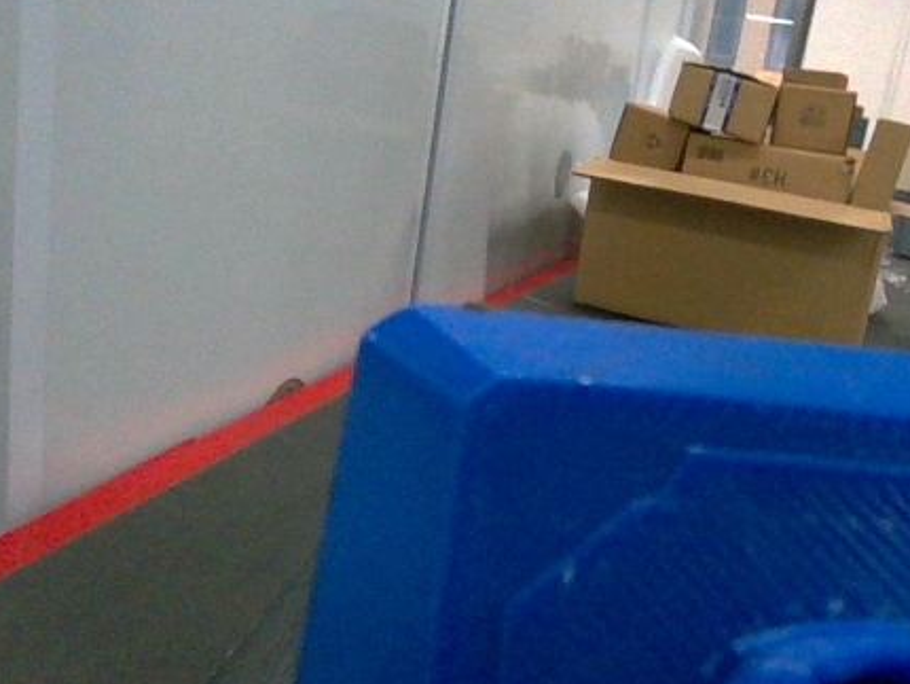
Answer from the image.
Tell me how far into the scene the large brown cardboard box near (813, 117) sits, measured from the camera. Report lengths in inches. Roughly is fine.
It's roughly 53 inches from the lens.

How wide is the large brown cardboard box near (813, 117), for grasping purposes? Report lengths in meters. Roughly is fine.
0.12 meters wide.

